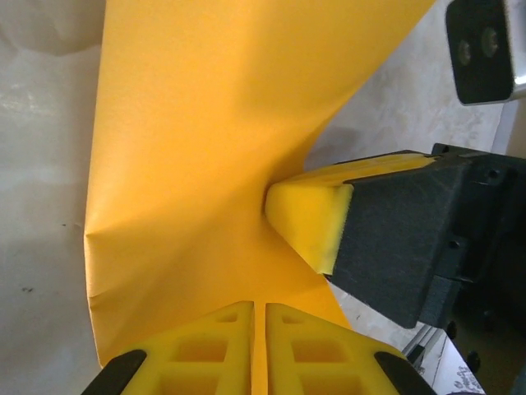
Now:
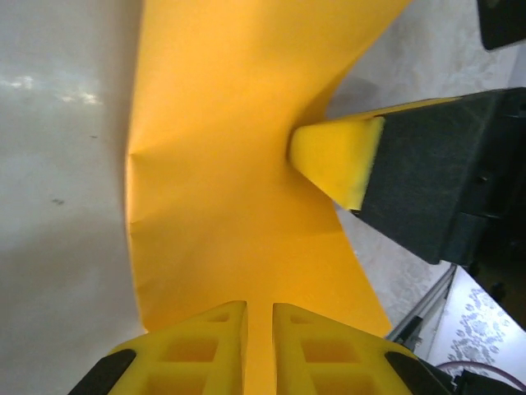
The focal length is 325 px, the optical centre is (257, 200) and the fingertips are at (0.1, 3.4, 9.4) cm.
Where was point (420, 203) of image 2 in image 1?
[392, 269]
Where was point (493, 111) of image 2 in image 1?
[461, 181]
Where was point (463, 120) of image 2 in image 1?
[432, 189]
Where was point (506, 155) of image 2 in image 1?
[478, 221]
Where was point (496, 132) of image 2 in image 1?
[467, 198]
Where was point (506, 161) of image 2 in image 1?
[478, 227]
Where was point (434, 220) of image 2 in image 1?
[407, 286]
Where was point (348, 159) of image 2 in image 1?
[319, 223]
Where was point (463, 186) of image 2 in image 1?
[434, 253]
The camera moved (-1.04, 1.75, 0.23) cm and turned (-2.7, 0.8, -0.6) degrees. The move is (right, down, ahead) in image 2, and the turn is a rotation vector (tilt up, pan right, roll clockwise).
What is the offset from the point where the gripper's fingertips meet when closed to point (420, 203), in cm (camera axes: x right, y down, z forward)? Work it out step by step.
Match in image 1: (392, 269)
Lens distortion: small
With the camera's turn undone = (392, 269) rotated by (2.7, -0.8, 0.6) degrees = (385, 254)
Disparity in y = 254 - 203 = 51 px
Pixels from centre = 254 - 200 = 54 px
Depth = (focal length × move down - pixels from centre × move ahead) / disparity = (325 × 1.75 - 54 × 0.23) / 51 = (568.75 - 12.42) / 51 = 556.33 / 51 = 10.9 cm
Right of the camera = (x - centre x) × depth / focal length = (420 - 257) × 10.9 / 325 = 5.5 cm
Down from the camera = (y - centre y) × depth / focal length = (203 - 200) × 10.9 / 325 = 0.1 cm
Offset = (right, down, depth) - fingertips = (5.5, 0.1, 10.9) - (0.1, 3.4, 9.4) = (5.4, -3.3, 1.5) cm
Is that point where the fingertips would close? no
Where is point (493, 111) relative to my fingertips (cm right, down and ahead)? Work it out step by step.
Match in image 1: (461, 181)
Lens distortion: small
With the camera's turn undone = (461, 181) rotated by (2.7, -0.8, 0.6) degrees = (456, 168)
Disparity in y = 168 - 111 = 57 px
Pixels from centre = 168 - 200 = -32 px
Depth = (focal length × move down - pixels from centre × move ahead) / disparity = (325 × 1.75 - (-32) × 0.23) / 57 = (568.75 - (-7.36)) / 57 = 576.11 / 57 = 10.1 cm
Right of the camera ≈ 7.5 cm
Down from the camera ≈ -2.8 cm
Offset = (right, down, depth) - fingertips = (7.5, -2.8, 10.1) - (0.1, 3.4, 9.4) = (7.4, -6.2, 0.7) cm
Is that point where the fingertips would close? no
